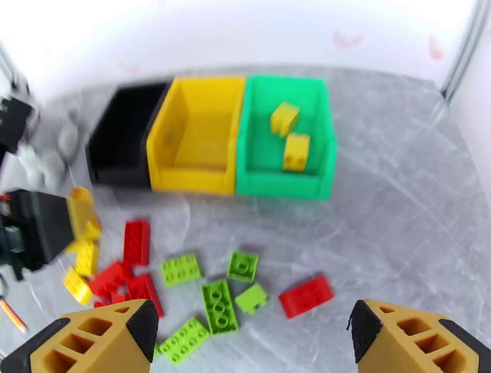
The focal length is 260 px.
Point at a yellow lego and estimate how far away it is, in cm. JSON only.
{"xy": [295, 156], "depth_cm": 34.9}
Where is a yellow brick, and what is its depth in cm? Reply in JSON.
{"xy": [77, 285], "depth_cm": 28.7}
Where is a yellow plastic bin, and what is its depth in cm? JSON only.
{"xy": [191, 142], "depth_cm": 41.3}
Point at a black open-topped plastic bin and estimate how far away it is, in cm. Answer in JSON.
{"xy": [116, 146], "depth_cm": 41.0}
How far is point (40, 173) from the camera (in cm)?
39.6
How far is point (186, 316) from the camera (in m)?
0.29
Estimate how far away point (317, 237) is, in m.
0.33
